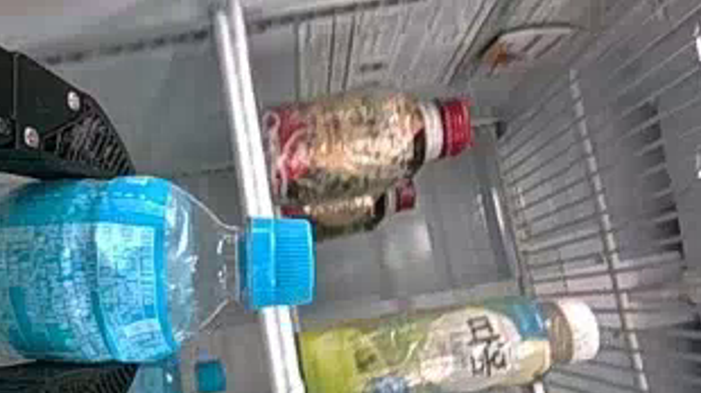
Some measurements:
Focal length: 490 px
* **the blue cap near (281, 265)_width:** 0.02 meters.
* **the blue cap near (281, 265) range from camera:** 0.18 meters.
